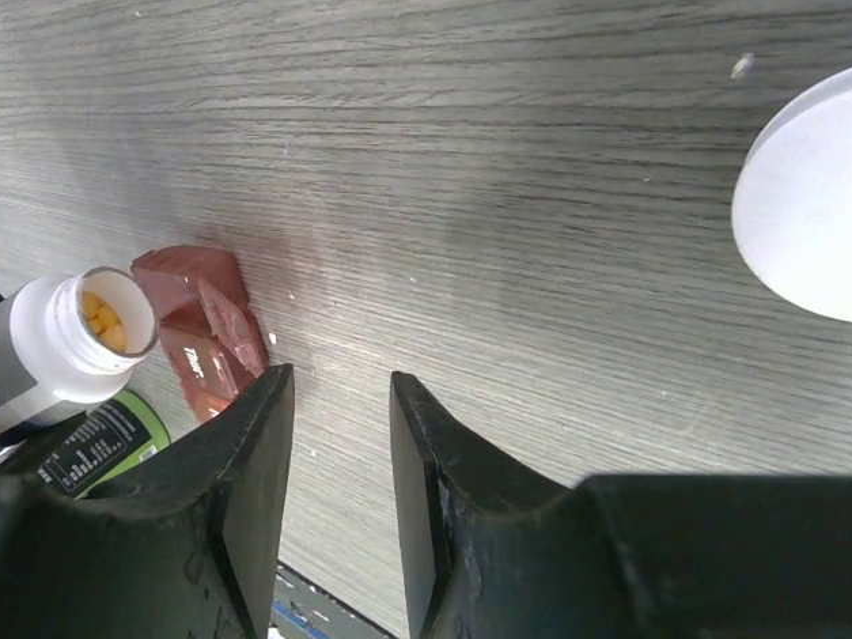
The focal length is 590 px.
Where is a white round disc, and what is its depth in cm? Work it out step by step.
Position in the image: (843, 191)
Opposite edges: (826, 79), (826, 316)
Apparent size = 316 - 79 = 237 px
Real size ~ 3.7 cm
Distance = focal length * real size / apparent size = 590 * 3.7 / 237 = 9.2 cm
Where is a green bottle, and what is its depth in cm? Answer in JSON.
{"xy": [95, 449], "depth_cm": 34.1}
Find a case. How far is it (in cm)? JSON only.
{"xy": [205, 328], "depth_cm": 21.9}
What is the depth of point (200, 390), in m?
0.244
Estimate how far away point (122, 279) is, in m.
0.212
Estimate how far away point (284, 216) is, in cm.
19.0
